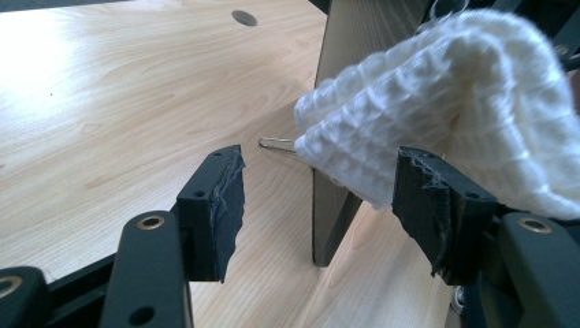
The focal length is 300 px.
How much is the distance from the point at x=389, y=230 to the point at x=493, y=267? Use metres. About 0.32 metres apart.
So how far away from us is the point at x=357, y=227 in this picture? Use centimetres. Depth: 36 centimetres.
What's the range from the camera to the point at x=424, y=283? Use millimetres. Estimated at 348 millimetres.
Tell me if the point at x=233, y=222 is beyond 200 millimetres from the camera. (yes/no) no
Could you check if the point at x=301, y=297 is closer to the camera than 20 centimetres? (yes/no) no
